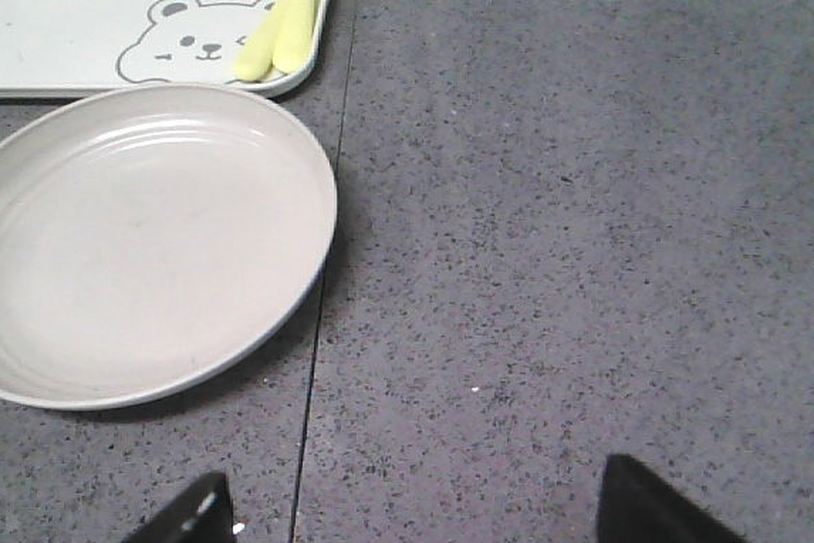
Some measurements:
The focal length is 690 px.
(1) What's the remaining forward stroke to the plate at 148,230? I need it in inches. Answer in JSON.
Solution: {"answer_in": 10.2}
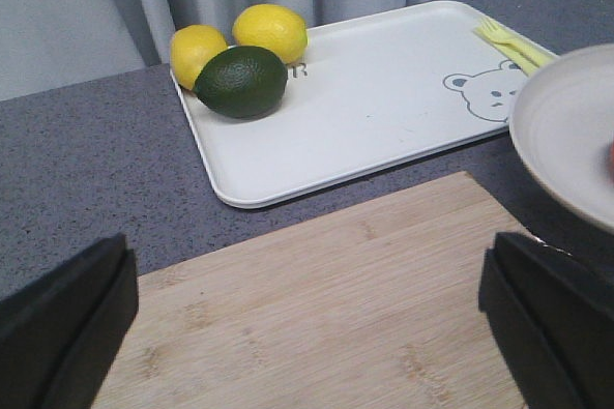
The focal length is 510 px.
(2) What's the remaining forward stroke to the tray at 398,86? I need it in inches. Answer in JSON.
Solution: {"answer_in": 16.1}
